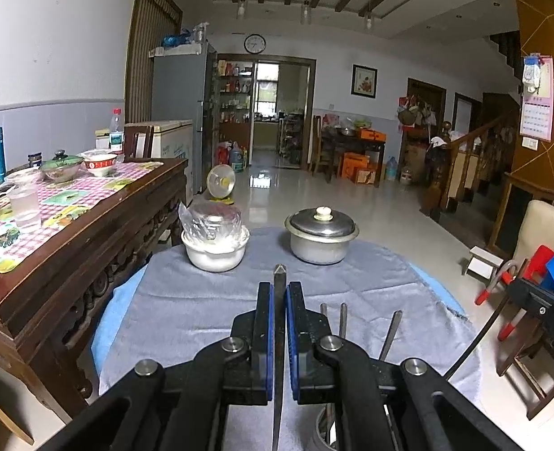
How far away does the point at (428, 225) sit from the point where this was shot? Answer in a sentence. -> The point at (428, 225) sits 289 cm from the camera.
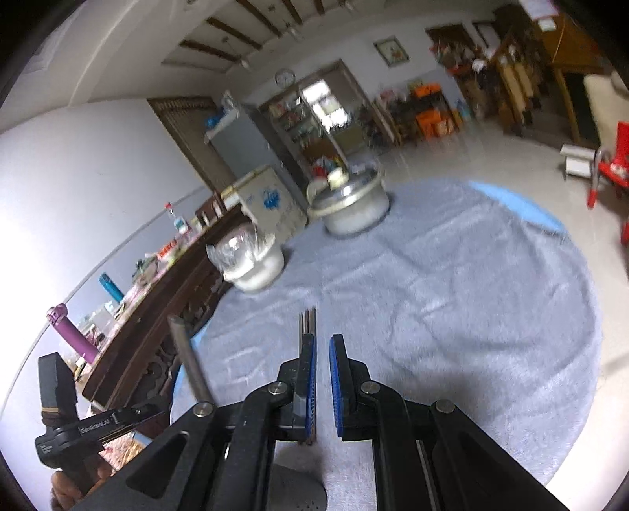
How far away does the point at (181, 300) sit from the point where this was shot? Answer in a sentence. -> The point at (181, 300) sits 64 cm from the camera.
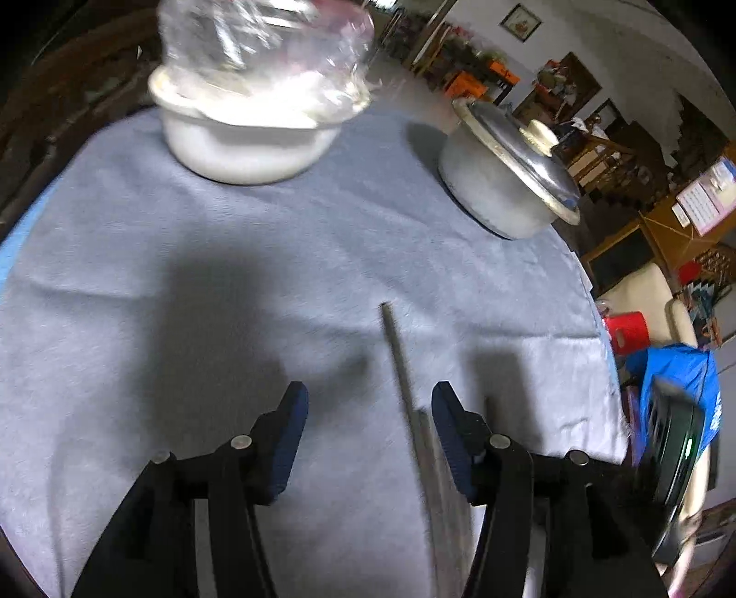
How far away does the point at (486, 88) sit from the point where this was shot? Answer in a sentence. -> The point at (486, 88) sits 262 cm from the camera.
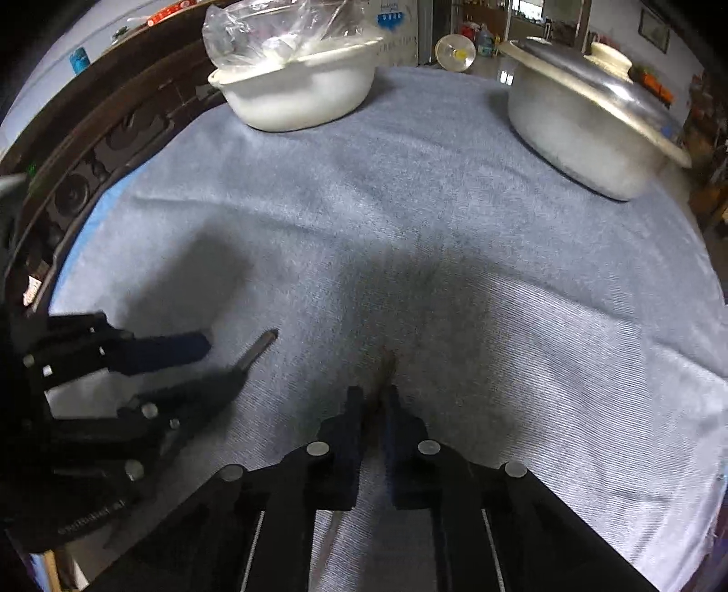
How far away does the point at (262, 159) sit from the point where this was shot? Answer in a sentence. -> The point at (262, 159) sits 21 cm from the camera.
